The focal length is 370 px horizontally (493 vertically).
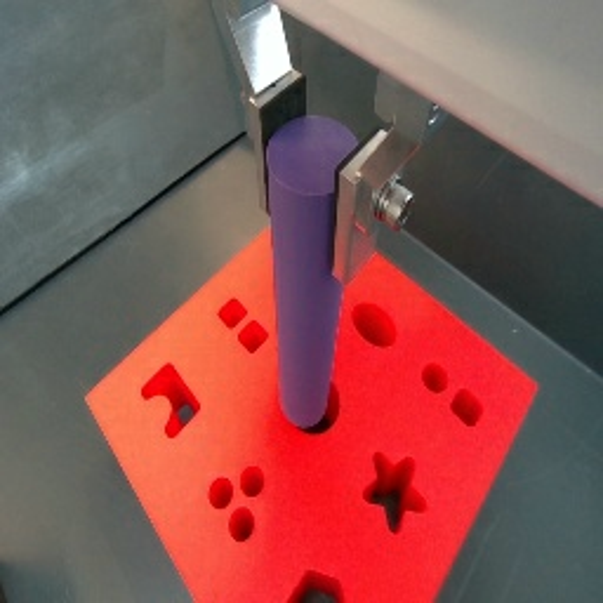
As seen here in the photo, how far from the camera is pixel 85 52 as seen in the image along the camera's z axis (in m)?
0.397

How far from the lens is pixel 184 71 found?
452mm

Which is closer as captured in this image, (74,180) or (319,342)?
(319,342)

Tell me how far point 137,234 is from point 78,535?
232 millimetres

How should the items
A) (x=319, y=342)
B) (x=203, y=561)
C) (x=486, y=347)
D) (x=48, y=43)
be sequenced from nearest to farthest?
(x=319, y=342) < (x=203, y=561) < (x=486, y=347) < (x=48, y=43)

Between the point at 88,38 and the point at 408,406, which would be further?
the point at 88,38

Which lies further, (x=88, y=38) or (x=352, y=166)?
(x=88, y=38)

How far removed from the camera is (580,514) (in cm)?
26.0

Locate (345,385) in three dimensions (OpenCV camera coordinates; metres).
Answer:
(0.035, 0.044, 0.259)

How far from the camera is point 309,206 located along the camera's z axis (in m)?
0.119

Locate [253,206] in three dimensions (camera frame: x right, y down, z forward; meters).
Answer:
(-0.048, -0.082, 0.421)

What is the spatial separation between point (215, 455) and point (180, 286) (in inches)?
6.68

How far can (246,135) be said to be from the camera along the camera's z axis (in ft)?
1.601

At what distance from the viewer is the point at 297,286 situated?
14.3cm

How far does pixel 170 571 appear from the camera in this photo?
0.250 meters

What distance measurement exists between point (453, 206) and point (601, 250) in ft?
0.383

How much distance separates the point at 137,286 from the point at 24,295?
11.5 cm

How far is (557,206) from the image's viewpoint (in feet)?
0.947

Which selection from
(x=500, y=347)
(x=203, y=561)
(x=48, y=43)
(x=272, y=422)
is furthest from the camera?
(x=48, y=43)

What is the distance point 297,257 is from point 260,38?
56mm

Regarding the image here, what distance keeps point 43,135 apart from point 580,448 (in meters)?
0.535

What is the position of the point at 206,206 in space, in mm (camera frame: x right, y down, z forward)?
(-102, -82, 423)

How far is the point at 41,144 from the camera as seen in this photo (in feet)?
1.228
